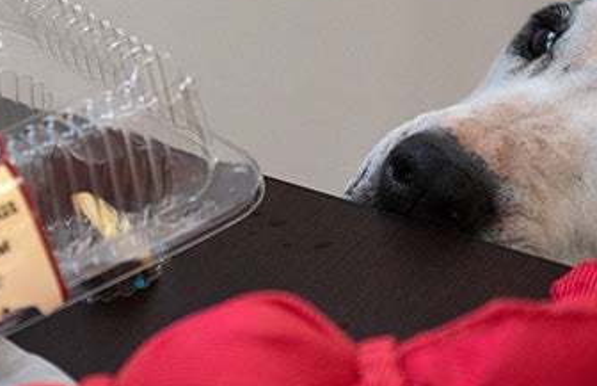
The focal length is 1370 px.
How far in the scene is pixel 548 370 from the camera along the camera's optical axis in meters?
0.50

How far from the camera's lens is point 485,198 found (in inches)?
35.9

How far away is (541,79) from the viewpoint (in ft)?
3.43

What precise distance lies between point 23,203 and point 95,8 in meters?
0.80

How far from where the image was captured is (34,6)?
2.94 ft

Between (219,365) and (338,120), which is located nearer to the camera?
(219,365)

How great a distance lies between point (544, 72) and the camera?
1.06 metres

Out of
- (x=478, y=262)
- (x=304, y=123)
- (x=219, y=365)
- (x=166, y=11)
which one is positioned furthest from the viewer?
(x=304, y=123)

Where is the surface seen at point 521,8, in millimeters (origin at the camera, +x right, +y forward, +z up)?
(353, 2214, 294)

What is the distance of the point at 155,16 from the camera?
1508 millimetres

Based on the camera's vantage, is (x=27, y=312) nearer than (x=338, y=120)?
Yes

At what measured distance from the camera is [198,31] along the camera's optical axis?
1.59m

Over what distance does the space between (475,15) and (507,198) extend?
1.23 m

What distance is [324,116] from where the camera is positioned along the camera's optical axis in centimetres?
188

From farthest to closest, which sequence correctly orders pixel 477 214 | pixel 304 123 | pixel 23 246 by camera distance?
pixel 304 123 → pixel 477 214 → pixel 23 246

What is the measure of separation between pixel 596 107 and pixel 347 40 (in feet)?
2.93

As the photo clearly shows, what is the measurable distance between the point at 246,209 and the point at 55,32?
8.7 inches

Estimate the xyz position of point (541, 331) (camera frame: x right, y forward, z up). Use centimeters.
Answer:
(9, 50, -5)

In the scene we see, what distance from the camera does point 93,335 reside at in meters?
0.70

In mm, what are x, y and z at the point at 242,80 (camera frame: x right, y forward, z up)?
(-69, 1694, 138)

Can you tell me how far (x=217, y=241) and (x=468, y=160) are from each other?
21cm

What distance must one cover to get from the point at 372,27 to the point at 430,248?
1.16m

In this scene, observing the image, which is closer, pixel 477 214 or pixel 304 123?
pixel 477 214
